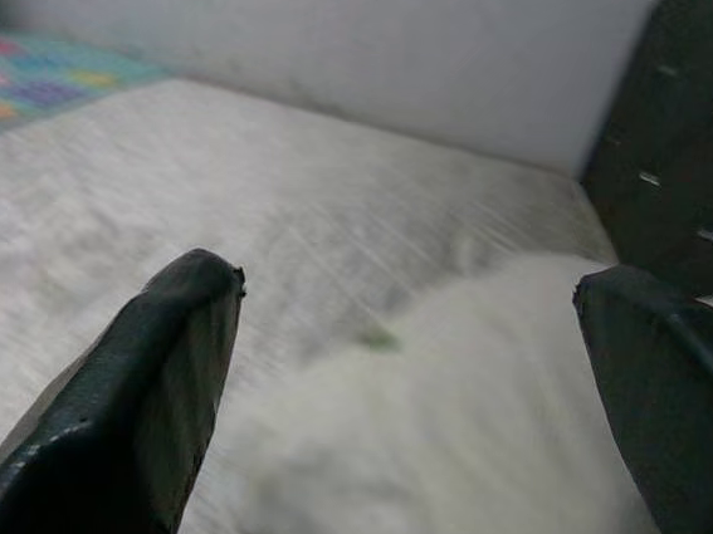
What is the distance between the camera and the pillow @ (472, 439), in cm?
Approx. 39 centimeters.
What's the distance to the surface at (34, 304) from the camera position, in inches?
Approx. 25 inches.
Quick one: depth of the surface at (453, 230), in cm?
Approx. 101 centimeters.
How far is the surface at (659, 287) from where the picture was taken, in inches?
Approx. 3 inches.
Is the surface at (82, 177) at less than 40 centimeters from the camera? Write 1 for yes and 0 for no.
0
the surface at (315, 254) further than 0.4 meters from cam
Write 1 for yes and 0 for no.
1
